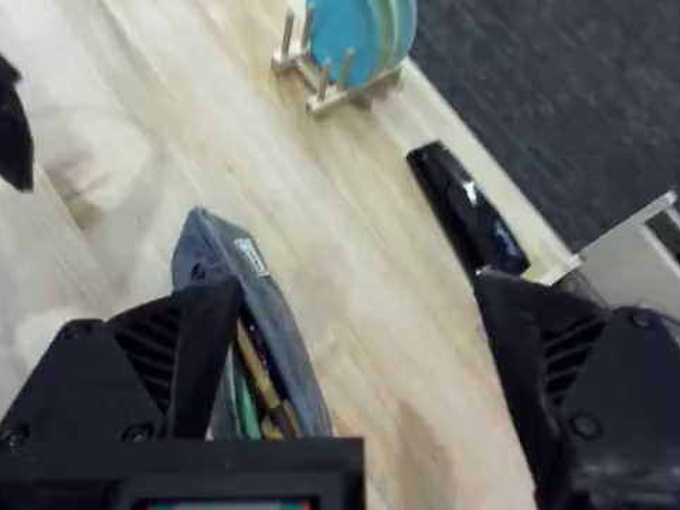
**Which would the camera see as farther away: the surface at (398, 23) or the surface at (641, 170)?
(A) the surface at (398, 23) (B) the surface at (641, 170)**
(B) the surface at (641, 170)

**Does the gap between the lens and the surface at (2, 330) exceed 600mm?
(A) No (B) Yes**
(A) No

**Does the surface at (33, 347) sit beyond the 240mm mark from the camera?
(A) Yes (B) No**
(A) Yes

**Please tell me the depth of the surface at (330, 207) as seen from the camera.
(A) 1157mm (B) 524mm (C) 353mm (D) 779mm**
(B) 524mm

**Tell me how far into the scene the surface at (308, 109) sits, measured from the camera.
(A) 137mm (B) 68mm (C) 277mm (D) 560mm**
(D) 560mm

